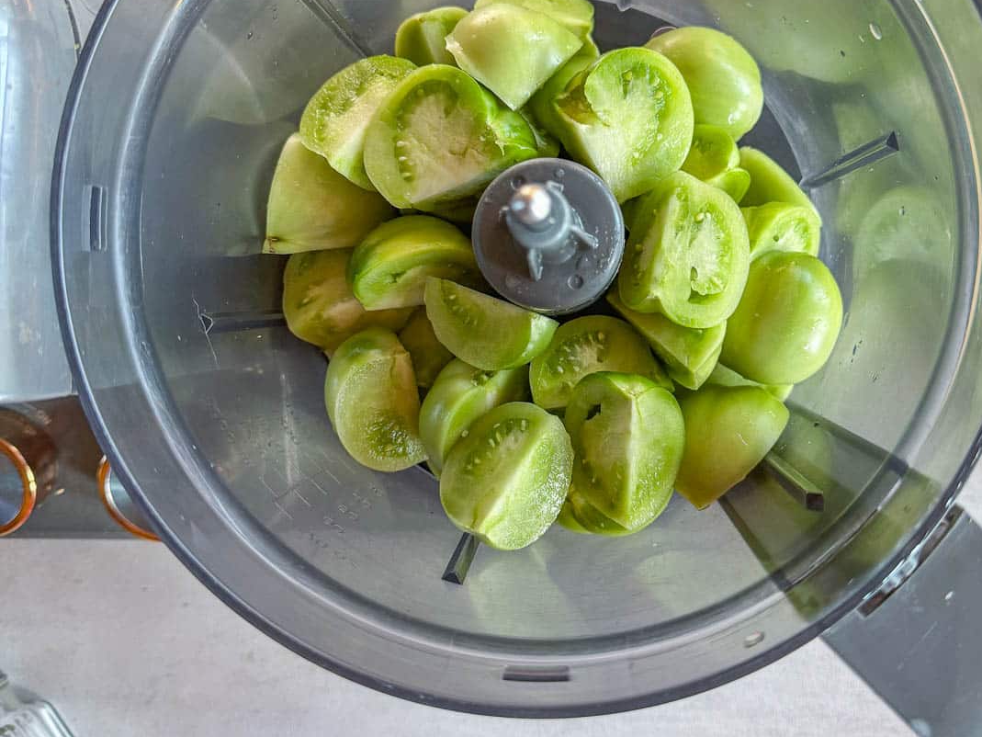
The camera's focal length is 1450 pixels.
Input: Let me know whether the gray plastic spindle is farther from the camera than 200 mm.
Output: yes
Input: What distance separates the quartered green tomato at pixel column 440, row 138 from the camera, in millimeters?
Output: 330
Input: How far is it from the quartered green tomato at pixel column 440, row 138 over to the gray plastic spindle at pixel column 547, row 235, in millimeters?
Output: 43
Input: How far from the camera would you say the spot at pixel column 304, row 634 is, in millimeters?
Output: 333
Input: Measure how far the spot at pixel column 948, row 290 and the spot at pixel column 304, row 634 are from each other. Report lengths in millimeters.
Output: 172
